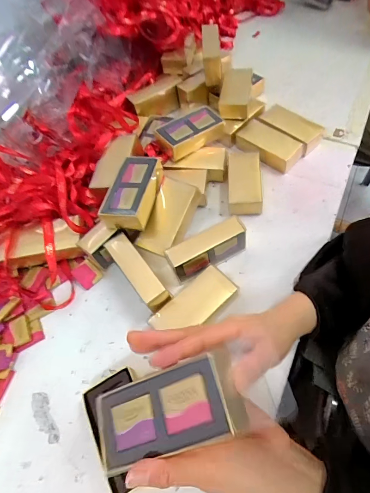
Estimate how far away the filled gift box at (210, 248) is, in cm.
43.1
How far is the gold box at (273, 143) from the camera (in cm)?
54.4
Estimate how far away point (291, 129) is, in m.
0.551
